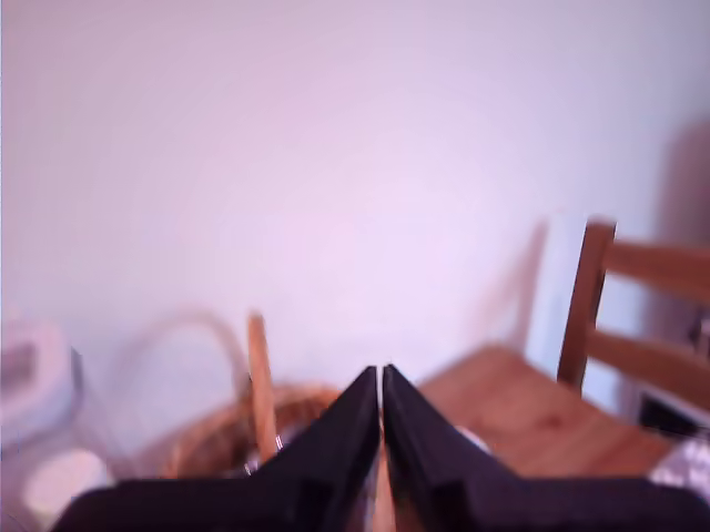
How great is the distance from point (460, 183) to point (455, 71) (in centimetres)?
12.5

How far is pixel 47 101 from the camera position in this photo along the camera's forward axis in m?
0.372

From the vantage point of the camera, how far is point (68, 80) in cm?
37.4

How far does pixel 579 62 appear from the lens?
61.9cm

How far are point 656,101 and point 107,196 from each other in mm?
717

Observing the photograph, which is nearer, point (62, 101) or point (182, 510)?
point (182, 510)

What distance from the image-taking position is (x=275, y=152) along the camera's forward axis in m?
0.471

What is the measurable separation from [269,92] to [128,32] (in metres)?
0.118

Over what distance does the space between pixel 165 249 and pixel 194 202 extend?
50 millimetres

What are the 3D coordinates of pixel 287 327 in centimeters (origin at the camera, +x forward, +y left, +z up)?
(55.2, 7.2, -6.7)

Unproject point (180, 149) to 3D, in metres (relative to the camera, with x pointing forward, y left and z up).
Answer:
(0.428, 0.147, 0.100)

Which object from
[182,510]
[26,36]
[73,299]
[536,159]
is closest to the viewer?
[182,510]

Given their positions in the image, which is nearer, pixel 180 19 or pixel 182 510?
pixel 182 510

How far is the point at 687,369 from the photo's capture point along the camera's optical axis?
20.66 inches

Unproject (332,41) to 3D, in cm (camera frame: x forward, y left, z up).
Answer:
(46.0, 1.9, 20.5)

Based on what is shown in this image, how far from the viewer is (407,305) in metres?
0.625

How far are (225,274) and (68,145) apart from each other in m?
0.172

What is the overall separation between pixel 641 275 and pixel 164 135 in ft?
1.703

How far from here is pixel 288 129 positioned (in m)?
0.470

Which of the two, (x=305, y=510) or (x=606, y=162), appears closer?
(x=305, y=510)

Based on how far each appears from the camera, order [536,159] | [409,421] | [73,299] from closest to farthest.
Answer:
[409,421]
[73,299]
[536,159]

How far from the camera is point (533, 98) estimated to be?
0.604m

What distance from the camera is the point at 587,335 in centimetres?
63.5
